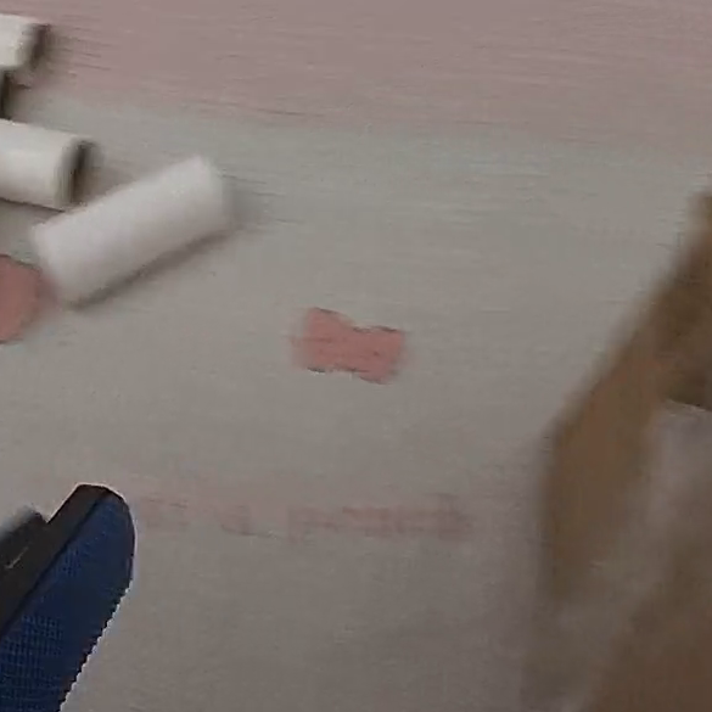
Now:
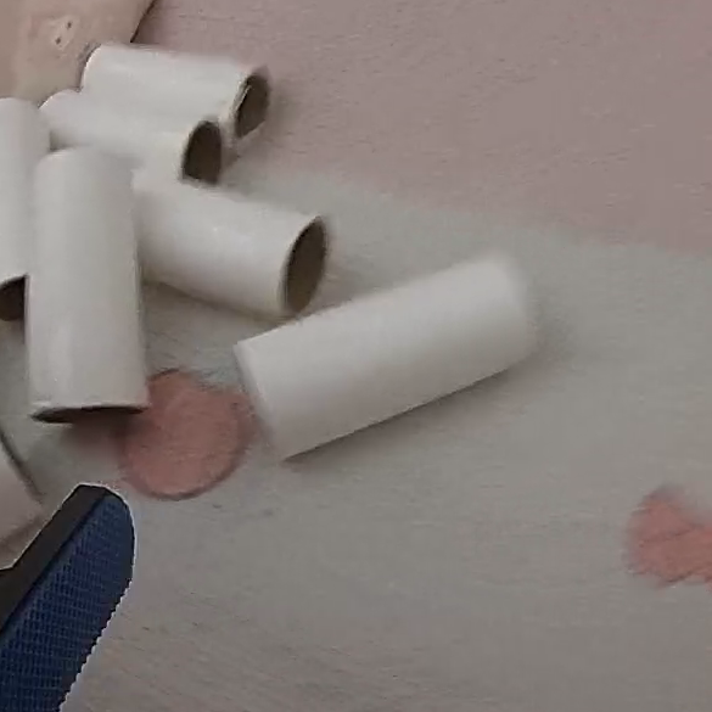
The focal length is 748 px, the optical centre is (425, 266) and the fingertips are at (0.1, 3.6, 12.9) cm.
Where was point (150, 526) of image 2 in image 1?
out of view
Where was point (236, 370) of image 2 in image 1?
[34, 248]
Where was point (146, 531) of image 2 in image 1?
out of view
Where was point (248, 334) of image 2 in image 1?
[39, 221]
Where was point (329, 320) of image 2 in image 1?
[94, 210]
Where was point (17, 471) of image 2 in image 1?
out of view
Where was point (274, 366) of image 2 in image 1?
[60, 244]
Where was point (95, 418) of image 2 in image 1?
out of view
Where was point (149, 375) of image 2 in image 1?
out of view
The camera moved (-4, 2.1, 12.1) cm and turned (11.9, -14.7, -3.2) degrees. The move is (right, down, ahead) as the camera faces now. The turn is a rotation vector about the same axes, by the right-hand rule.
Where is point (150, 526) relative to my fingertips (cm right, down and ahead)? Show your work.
Match in image 1: out of view, so can't triangulate
Depth by eye ≈ 23.6 cm
Right of the camera ≈ -9.6 cm
Down from the camera ≈ 9.0 cm
Offset = (right, down, depth) − fingertips = (-9.6, 9.0, 23.6) − (0.1, 3.6, 12.9) = (-9.7, 5.4, 10.7) cm
Between the fingers? no
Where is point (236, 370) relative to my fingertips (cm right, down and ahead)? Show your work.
Match in image 1: (34, 248)
Lens distortion: too large to triangulate
Depth by eye ≈ 28.1 cm
Right of the camera ≈ -7.3 cm
Down from the camera ≈ 4.0 cm
Offset = (right, down, depth) − fingertips = (-7.3, 4.0, 28.1) − (0.1, 3.6, 12.9) = (-7.4, 0.4, 15.2) cm
Between the fingers? no
